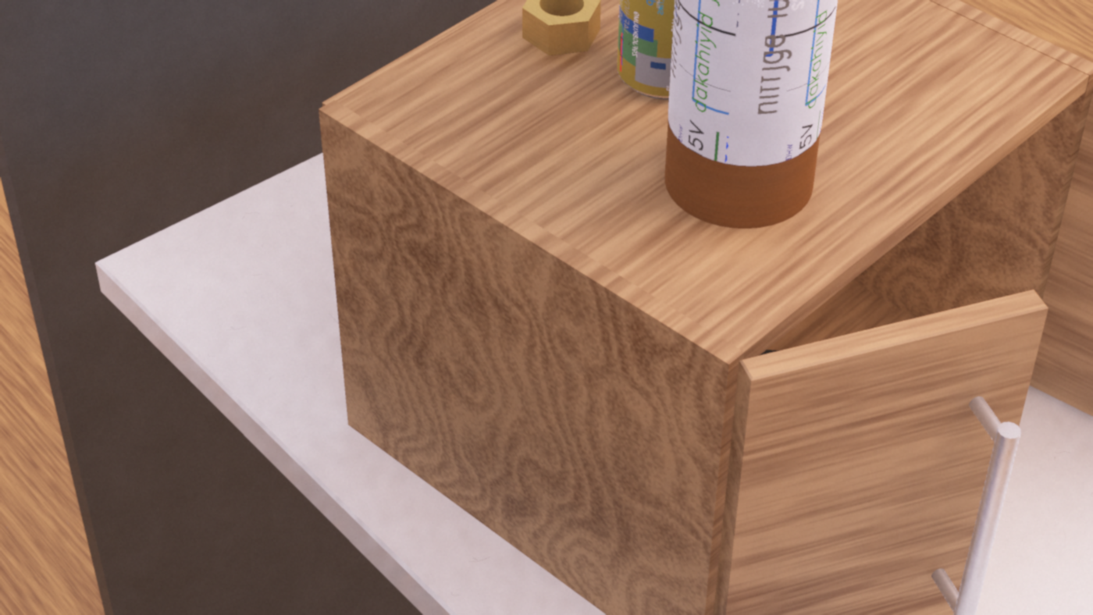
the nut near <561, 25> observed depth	106cm
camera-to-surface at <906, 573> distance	103cm
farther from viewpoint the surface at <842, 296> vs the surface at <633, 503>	the surface at <842, 296>
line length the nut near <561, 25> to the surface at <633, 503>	26cm
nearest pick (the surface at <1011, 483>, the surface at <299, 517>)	the surface at <1011, 483>
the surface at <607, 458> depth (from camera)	100cm
